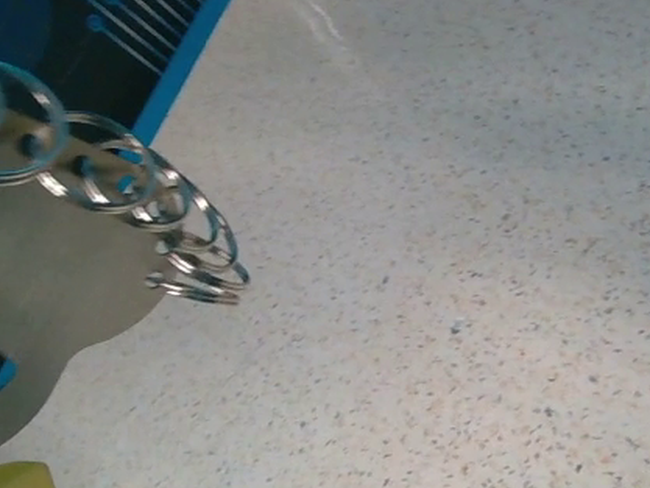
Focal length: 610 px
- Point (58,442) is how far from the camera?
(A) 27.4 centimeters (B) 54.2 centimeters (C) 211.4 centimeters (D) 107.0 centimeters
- B
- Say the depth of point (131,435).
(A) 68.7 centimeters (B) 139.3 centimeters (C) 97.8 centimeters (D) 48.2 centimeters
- D
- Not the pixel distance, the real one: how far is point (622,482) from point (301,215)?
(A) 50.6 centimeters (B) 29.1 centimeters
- B
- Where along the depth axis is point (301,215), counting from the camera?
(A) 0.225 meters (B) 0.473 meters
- B
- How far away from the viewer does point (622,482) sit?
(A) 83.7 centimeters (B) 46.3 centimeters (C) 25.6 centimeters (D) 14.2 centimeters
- C
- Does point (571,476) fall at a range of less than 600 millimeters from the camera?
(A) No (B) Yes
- B
